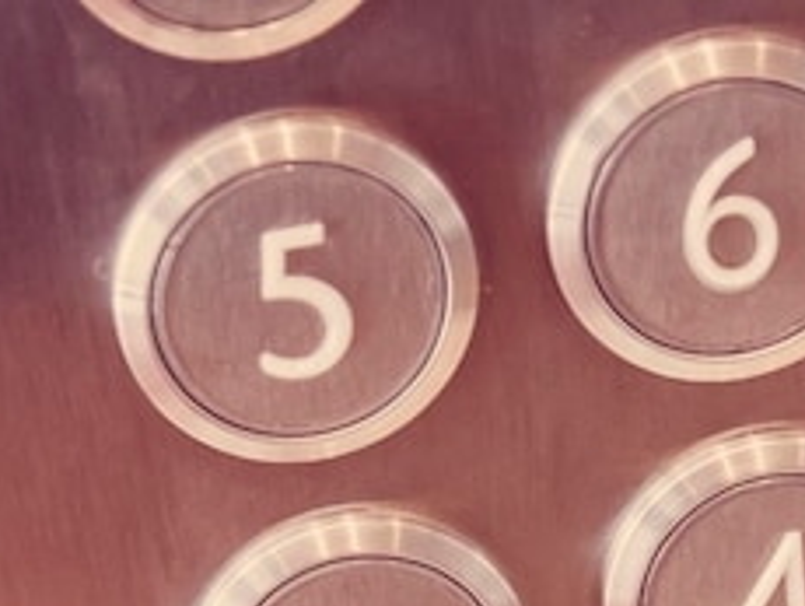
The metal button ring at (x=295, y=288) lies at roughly 33.1 centimeters from the camera.
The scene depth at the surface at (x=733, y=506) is 34.7 centimeters.
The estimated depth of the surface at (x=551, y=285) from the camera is 33.6 centimeters.
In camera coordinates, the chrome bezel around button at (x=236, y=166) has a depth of 32.4 centimeters.
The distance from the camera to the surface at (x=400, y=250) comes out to 33.0 centimeters.
